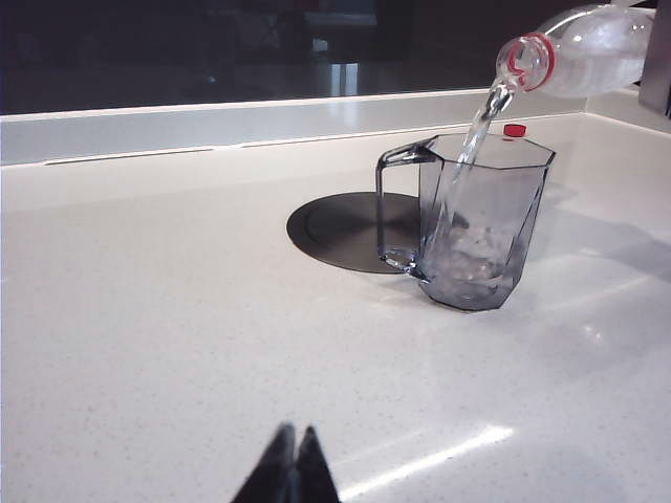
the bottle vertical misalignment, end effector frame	Up 4.5 cm.
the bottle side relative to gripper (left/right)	Right.
